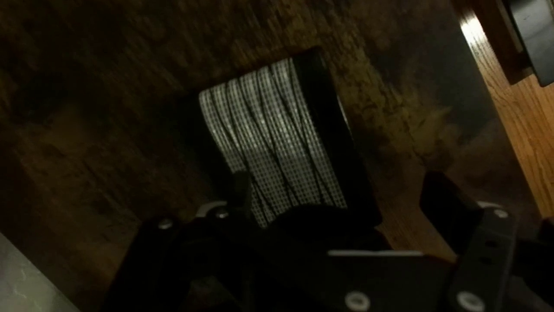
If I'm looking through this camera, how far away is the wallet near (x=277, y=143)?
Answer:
Around 20.7 cm.
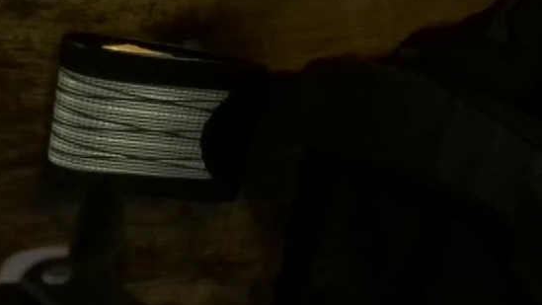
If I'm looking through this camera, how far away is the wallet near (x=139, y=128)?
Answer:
Around 41.9 cm.
